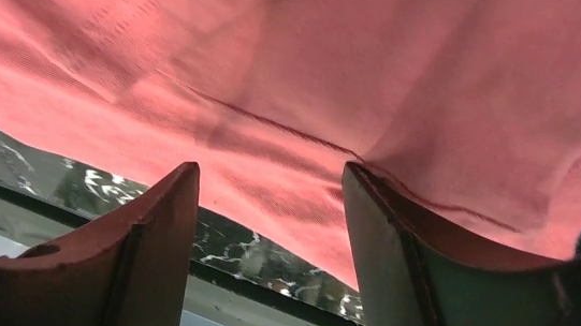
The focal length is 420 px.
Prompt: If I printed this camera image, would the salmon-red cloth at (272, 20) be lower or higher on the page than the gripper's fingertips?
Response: In the camera image, the salmon-red cloth at (272, 20) appears higher than the gripper's fingertips.

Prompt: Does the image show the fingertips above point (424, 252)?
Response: Yes.

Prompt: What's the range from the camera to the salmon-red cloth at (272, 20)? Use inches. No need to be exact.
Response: 4 inches, roughly.

